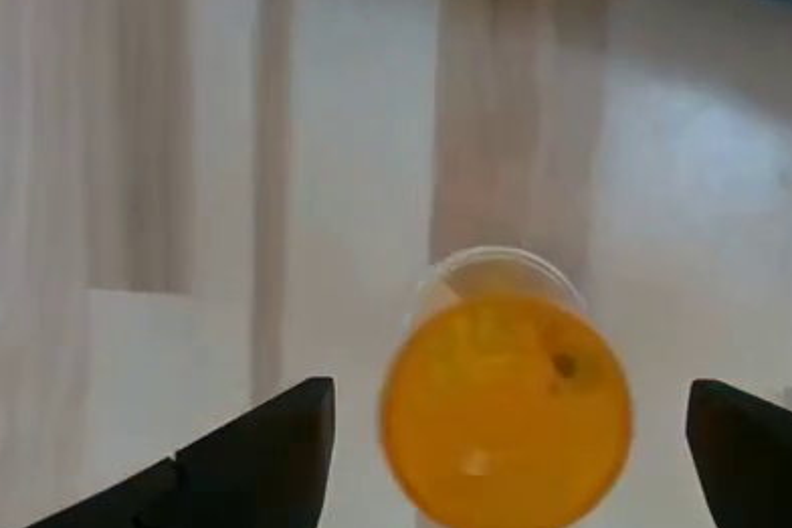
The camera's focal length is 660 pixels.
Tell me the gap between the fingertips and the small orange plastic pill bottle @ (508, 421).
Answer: 16 millimetres
